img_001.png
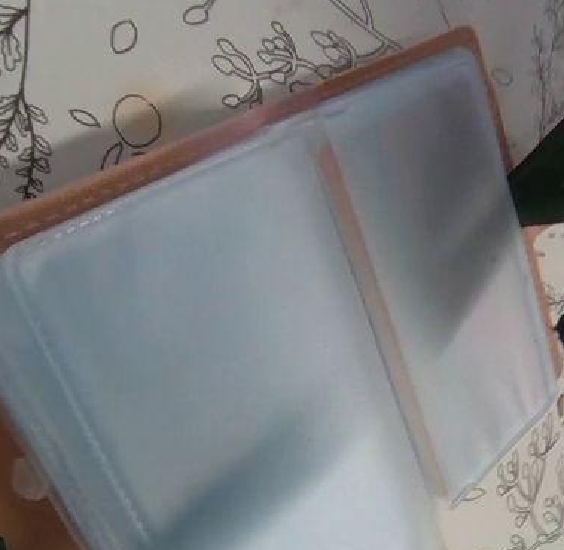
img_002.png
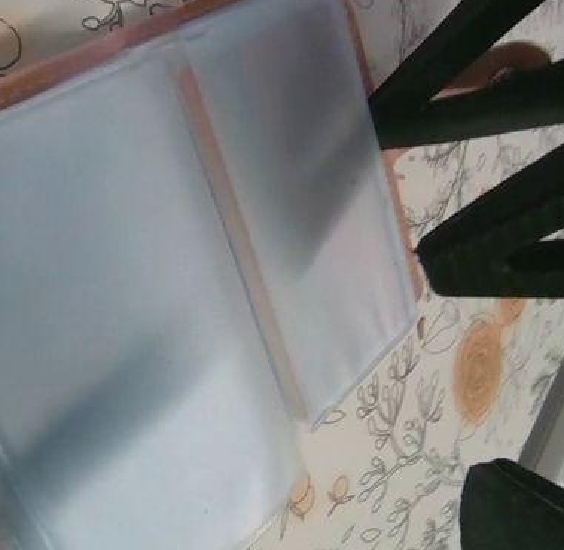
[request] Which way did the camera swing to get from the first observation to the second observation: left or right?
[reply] right
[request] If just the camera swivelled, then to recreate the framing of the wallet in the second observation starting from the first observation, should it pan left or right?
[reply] right
